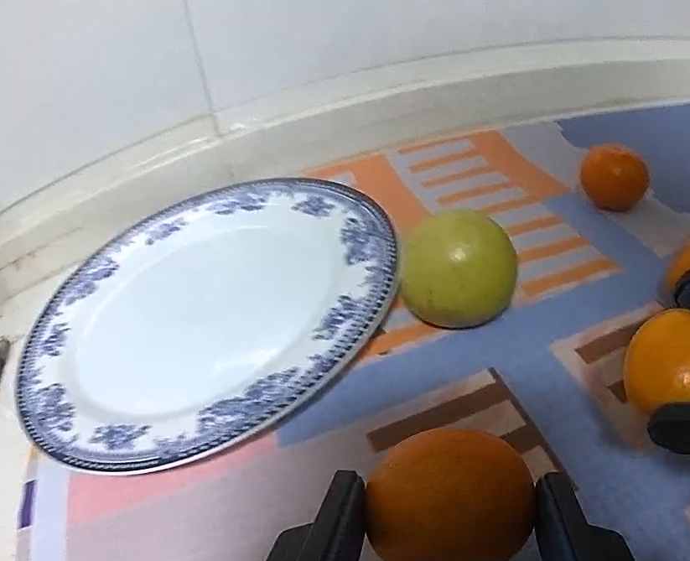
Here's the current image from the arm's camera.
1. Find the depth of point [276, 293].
10 in
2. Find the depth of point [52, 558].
6 in
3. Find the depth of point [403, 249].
8 in
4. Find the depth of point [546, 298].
9 in
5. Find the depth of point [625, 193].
10 in
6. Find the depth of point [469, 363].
8 in
